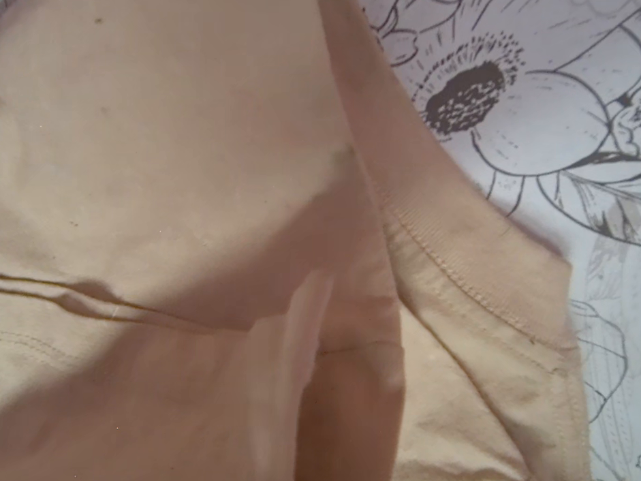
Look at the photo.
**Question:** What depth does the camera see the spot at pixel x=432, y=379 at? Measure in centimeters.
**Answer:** Approximately 16.5 cm.

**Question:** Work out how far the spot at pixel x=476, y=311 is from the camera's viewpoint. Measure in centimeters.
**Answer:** 15.7 cm or so.

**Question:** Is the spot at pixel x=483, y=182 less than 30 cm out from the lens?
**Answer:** Yes

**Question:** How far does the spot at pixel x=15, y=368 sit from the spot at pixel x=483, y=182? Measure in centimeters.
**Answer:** Looks like 17.9 cm.

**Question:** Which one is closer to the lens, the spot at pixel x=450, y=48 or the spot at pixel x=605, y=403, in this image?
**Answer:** The spot at pixel x=450, y=48 is the nearer one.

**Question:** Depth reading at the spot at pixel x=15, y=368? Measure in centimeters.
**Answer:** I'd say 16.5 cm.

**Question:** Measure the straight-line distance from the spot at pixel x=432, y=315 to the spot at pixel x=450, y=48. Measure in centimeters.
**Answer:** About 7.8 cm.

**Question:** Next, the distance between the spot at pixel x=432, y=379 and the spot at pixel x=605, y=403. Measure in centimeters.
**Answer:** Estimated: 5.8 cm.

